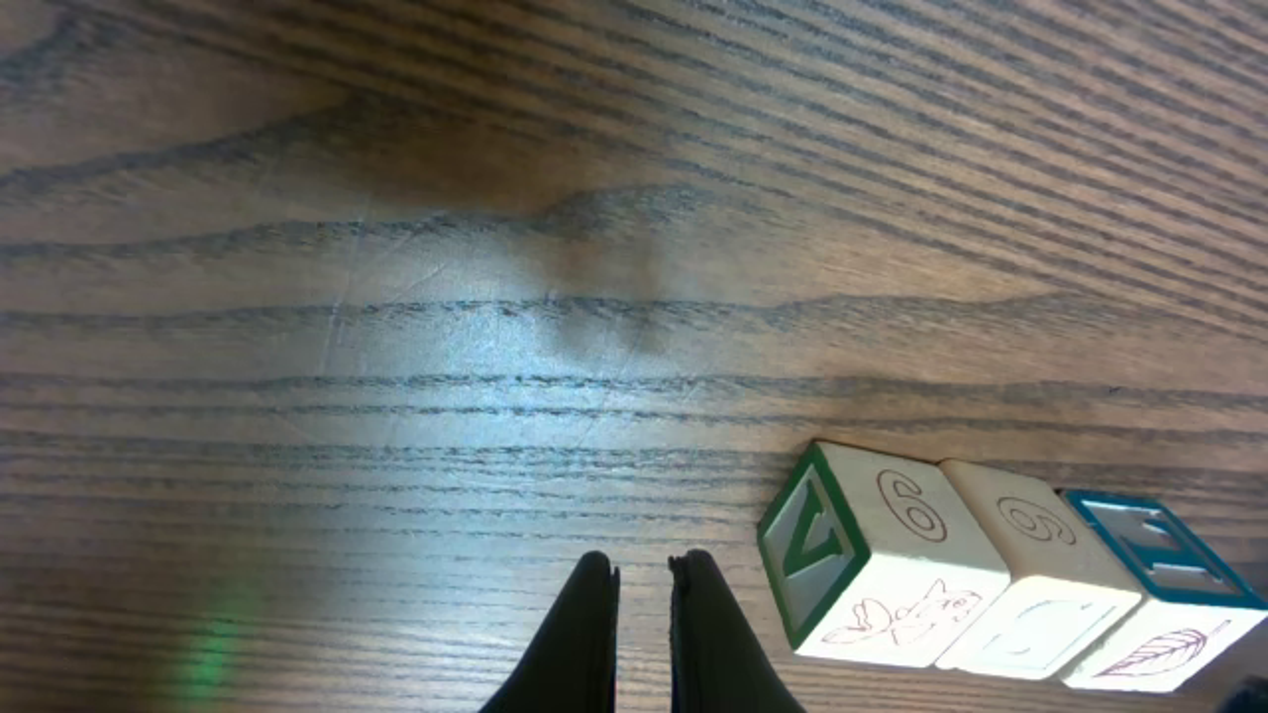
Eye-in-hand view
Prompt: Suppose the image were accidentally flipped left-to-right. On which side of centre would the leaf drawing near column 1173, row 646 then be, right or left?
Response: left

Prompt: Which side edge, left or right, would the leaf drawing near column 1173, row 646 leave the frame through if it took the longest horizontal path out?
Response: left

